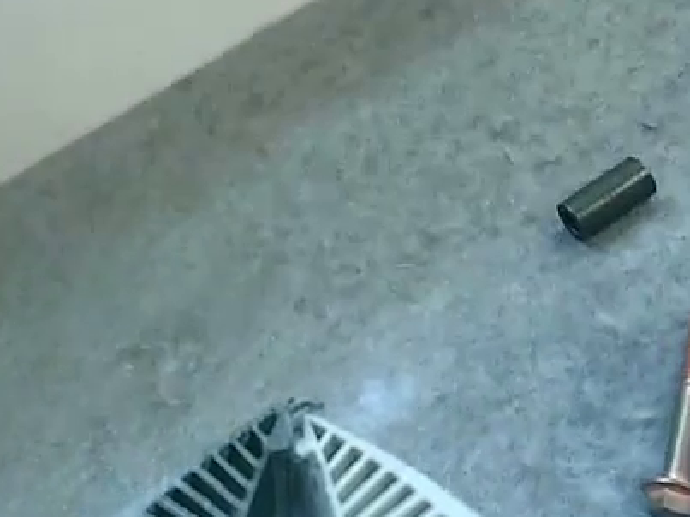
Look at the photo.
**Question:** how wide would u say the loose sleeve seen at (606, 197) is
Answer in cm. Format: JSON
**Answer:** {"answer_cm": 1.8}

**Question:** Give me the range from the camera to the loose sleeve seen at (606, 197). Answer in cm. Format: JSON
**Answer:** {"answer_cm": 29.8}

